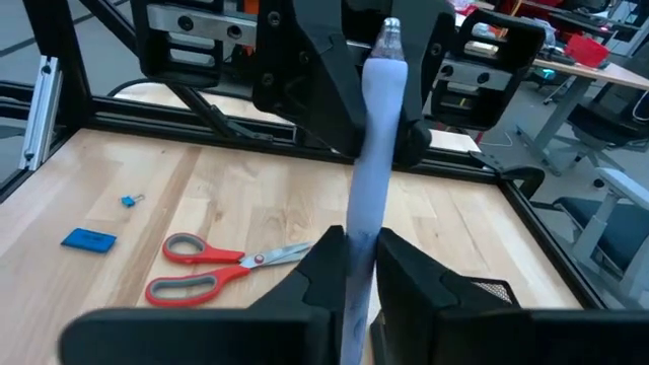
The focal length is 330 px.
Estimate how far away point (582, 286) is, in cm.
43.3
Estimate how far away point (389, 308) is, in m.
0.087
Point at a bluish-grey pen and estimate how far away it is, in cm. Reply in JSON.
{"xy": [386, 66], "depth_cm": 9.1}
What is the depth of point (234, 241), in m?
0.392
